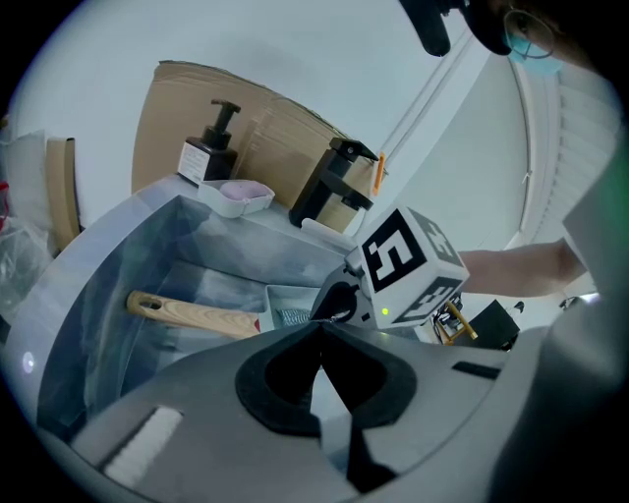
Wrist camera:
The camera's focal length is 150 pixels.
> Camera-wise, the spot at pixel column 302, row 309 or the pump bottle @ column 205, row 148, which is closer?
the pump bottle @ column 205, row 148
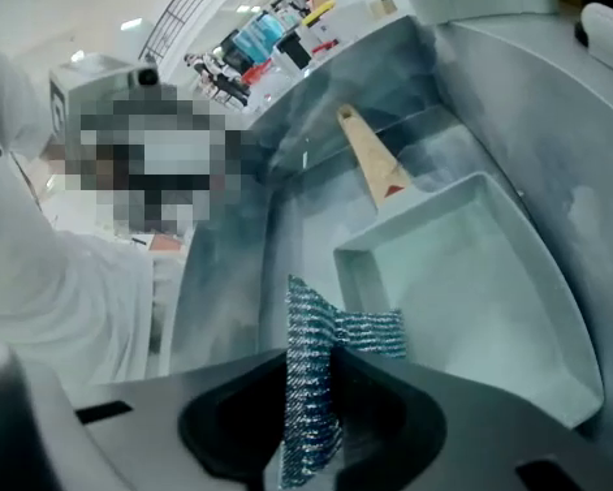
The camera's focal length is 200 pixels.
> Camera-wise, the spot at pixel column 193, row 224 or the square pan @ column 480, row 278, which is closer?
the square pan @ column 480, row 278
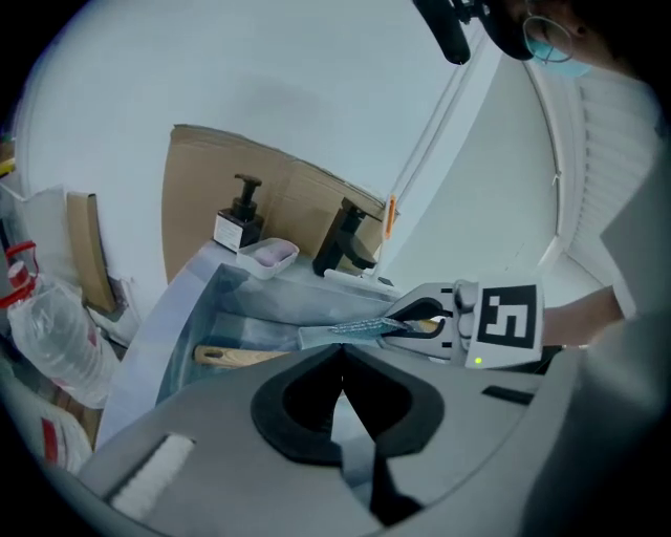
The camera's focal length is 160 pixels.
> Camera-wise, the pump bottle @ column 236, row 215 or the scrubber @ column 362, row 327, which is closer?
the scrubber
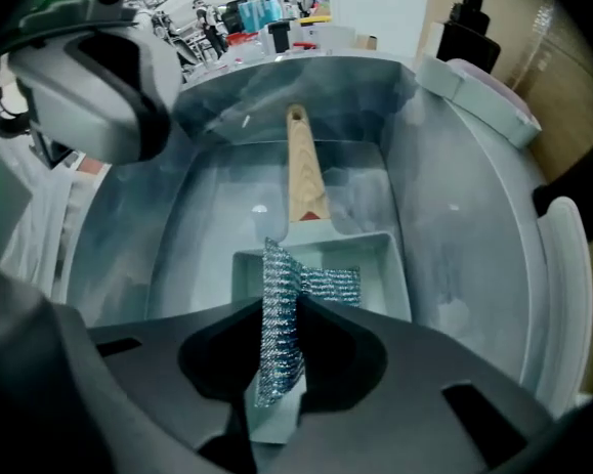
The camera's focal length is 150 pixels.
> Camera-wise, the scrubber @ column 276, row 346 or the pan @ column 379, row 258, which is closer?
the scrubber
